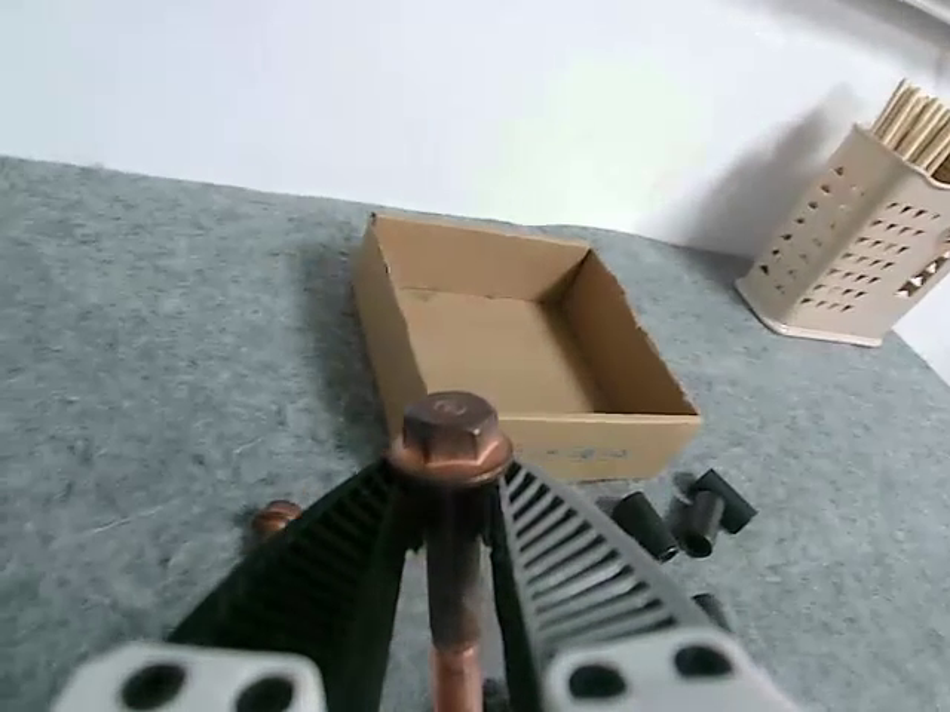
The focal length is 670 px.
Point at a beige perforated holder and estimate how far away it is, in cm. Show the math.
Location: (876, 221)
Edge pixels: (798, 335), (921, 172)
Size in pixels = √((921 - 798)² + (335 - 172)²) = 204 px
Real size ≈ 15.4 cm
Distance from the camera = focal length × real size / size in pixels = 670 × 15.4 / 204 = 50.6 cm
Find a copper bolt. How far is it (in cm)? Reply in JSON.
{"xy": [450, 430], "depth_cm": 11.3}
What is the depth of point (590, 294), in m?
0.43
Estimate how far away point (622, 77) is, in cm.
47.0
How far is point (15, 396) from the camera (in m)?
0.28
